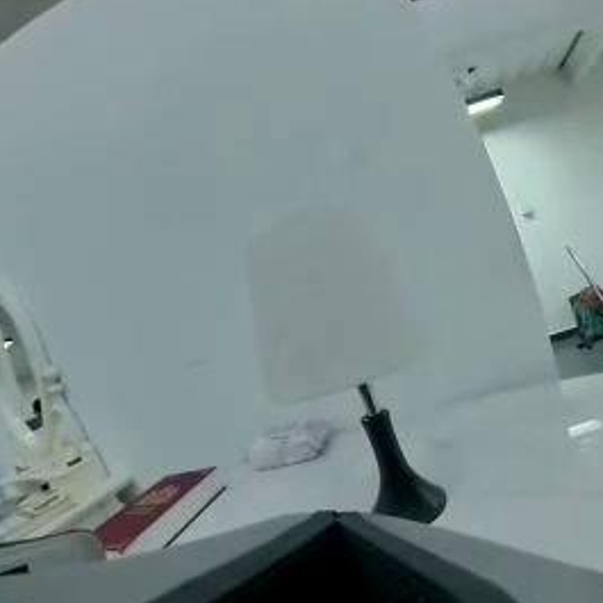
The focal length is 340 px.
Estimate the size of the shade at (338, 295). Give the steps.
Physical size ≈ 15.4 cm
Opposite edges: (253, 317), (399, 281)
Size in the image = √((399 - 253)² + (317 - 281)²) = 150 px
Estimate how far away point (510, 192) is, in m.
2.880
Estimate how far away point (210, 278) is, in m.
0.787
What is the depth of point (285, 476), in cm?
64.7
